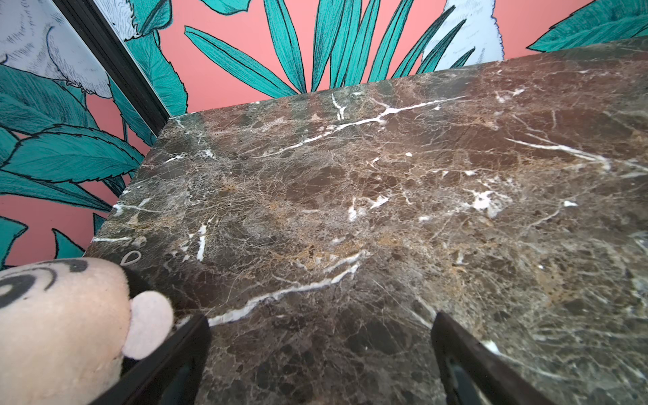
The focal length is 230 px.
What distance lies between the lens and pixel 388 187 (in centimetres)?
23.1

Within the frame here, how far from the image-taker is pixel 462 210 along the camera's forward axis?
0.202 m

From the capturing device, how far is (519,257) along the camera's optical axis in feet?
0.562

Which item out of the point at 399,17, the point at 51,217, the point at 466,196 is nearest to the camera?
the point at 466,196

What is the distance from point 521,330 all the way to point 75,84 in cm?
52.7

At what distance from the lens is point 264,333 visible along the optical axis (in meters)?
0.165

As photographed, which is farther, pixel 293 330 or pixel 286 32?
pixel 286 32

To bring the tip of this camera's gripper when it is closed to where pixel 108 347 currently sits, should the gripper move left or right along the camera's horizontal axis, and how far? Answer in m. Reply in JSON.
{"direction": "left", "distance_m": 0.108}

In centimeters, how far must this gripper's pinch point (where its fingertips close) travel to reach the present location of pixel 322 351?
7.6

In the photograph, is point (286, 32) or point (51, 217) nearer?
point (51, 217)

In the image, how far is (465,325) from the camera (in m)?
0.150

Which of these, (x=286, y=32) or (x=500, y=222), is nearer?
(x=500, y=222)

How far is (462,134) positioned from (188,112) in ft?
1.464

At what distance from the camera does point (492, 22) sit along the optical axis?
1.161 ft

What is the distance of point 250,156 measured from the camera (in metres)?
0.295

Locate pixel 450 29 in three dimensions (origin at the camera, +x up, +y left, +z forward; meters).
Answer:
(0.243, -0.210, 0.357)

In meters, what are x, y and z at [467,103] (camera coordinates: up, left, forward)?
(0.112, -0.195, 0.296)

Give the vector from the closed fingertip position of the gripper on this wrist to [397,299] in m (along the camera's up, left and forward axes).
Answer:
(-0.020, -0.059, 0.072)

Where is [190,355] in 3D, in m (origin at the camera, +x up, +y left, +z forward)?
(-0.054, 0.046, 0.082)

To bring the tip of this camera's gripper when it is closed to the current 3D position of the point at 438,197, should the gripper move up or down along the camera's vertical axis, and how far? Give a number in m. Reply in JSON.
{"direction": "up", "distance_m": 0.049}

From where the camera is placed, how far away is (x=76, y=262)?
0.136m

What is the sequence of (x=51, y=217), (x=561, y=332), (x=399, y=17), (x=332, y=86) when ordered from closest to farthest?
(x=561, y=332), (x=51, y=217), (x=399, y=17), (x=332, y=86)

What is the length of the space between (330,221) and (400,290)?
8.0 cm

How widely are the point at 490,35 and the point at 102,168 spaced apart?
0.621 metres

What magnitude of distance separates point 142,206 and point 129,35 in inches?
10.22

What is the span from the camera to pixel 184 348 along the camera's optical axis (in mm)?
79

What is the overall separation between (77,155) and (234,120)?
0.656ft
